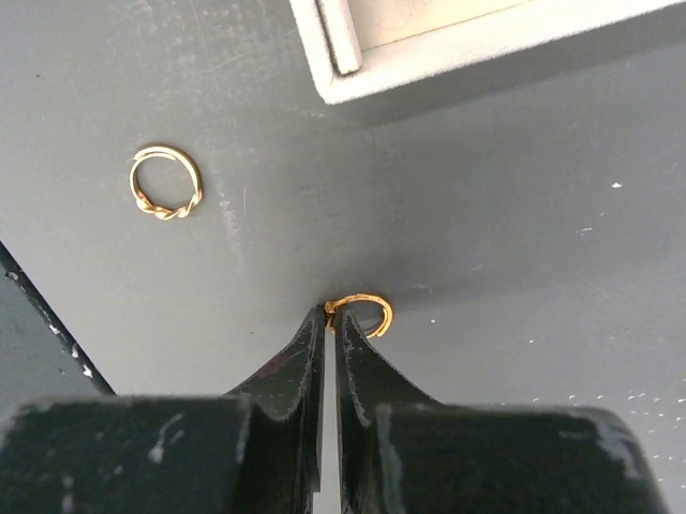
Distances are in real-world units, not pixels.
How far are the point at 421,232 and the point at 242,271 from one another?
60 mm

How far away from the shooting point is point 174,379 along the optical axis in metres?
0.167

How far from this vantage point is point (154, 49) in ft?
0.342

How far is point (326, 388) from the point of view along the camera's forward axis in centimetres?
9.4

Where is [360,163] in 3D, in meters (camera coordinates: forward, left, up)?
(0.122, -0.005, 0.028)

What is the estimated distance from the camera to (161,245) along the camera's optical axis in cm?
13.4

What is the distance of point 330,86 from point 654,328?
157 millimetres

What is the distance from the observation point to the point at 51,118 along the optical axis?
0.368ft

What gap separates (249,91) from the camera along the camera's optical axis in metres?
0.110

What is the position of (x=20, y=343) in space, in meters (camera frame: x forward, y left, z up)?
(0.152, 0.118, -0.030)

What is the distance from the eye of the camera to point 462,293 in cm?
14.7

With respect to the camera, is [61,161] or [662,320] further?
[662,320]

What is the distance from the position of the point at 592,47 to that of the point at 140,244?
0.462 ft

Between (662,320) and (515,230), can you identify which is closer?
(515,230)

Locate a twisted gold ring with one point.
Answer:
(166, 182)

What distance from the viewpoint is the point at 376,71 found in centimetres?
8.4

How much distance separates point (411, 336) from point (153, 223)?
0.098 m
